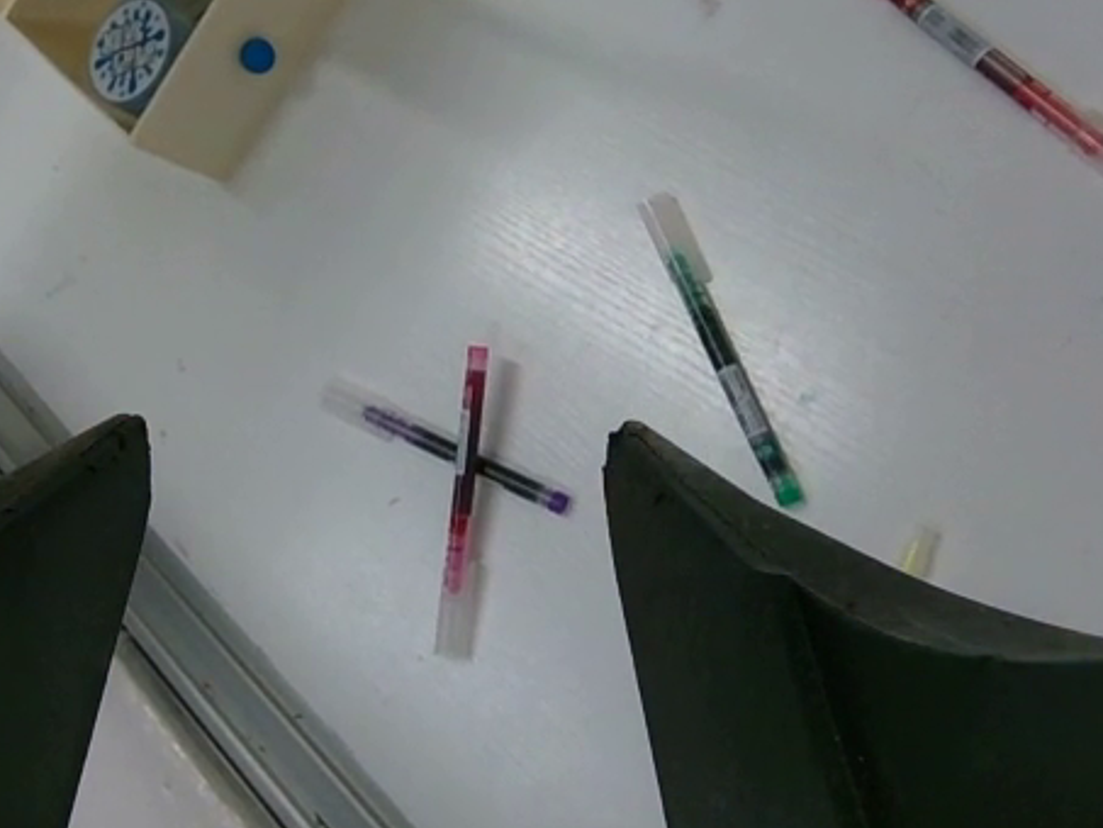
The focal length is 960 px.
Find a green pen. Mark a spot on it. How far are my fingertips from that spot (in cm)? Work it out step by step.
Where the fingertips would meet: pixel (373, 440), depth ≈ 14.9 cm
Green pen: pixel (685, 261), depth ≈ 40.9 cm
Ahead = object depth - fingertip depth = 40.9 - 14.9 = 26.0 cm
Right of the fingertips ≈ 12.3 cm
Down from the fingertips ≈ -4.3 cm
Total distance = √(ahead² + right² + down²) = √(26.0² + 12.3² + (-4.3)²) = 29.1 cm
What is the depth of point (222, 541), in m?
0.52
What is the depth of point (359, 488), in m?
0.47
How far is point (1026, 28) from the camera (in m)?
0.36
